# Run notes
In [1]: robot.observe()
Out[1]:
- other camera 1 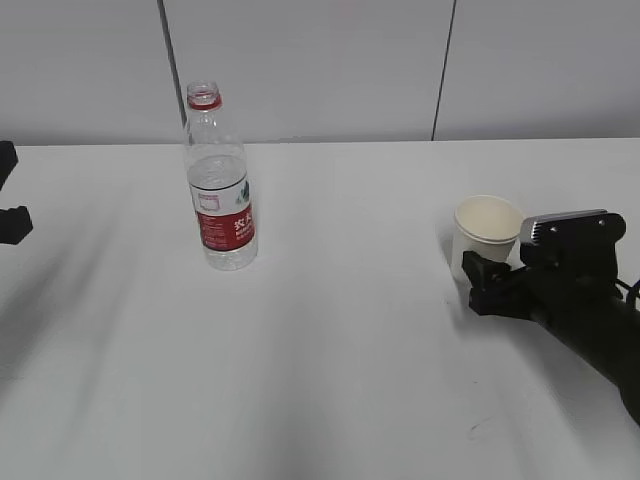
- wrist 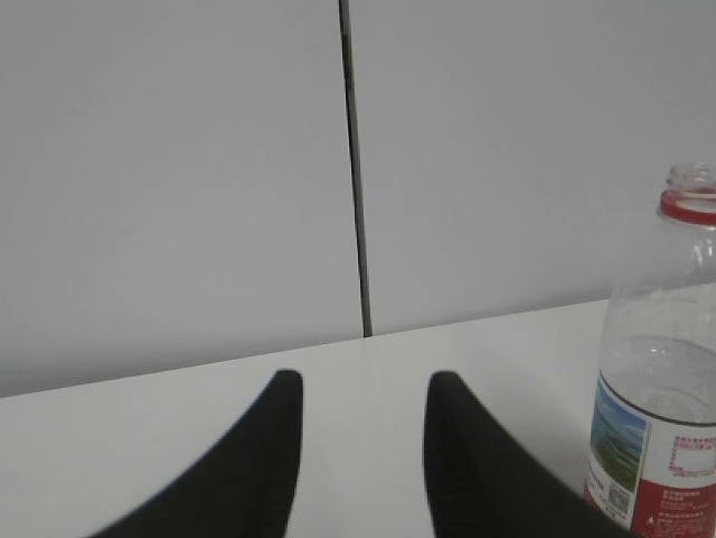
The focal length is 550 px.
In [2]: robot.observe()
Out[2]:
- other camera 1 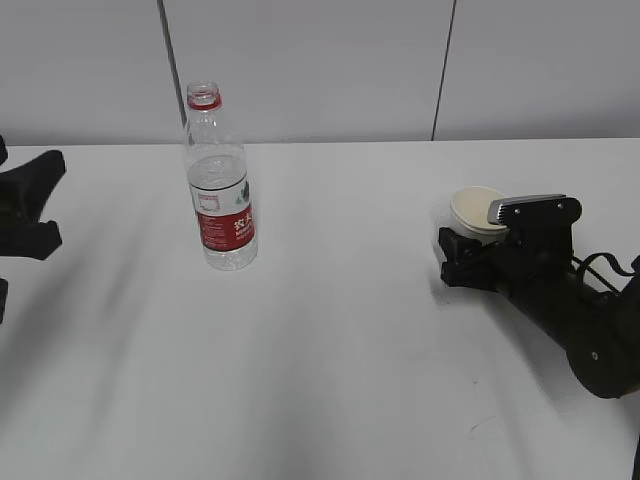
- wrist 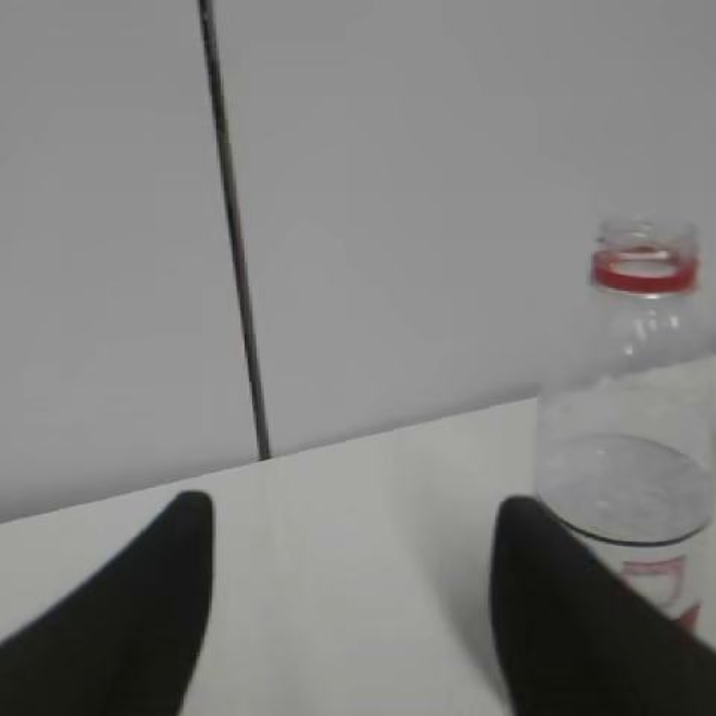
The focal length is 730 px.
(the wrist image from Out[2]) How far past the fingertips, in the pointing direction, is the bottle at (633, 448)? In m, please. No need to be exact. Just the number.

0.11

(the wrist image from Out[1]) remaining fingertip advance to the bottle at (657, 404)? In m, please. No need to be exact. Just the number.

0.09

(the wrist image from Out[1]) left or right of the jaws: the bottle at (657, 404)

right

